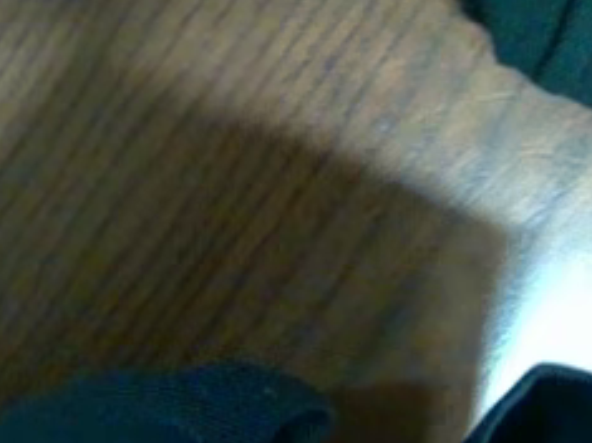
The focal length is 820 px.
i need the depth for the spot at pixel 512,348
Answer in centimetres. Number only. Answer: 18.0
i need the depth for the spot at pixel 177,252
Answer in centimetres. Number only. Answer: 17.8
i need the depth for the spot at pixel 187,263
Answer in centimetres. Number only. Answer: 17.8
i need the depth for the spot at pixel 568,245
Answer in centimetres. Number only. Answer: 17.5
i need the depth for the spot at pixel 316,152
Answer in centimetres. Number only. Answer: 17.2
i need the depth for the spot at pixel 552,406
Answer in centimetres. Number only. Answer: 18.0
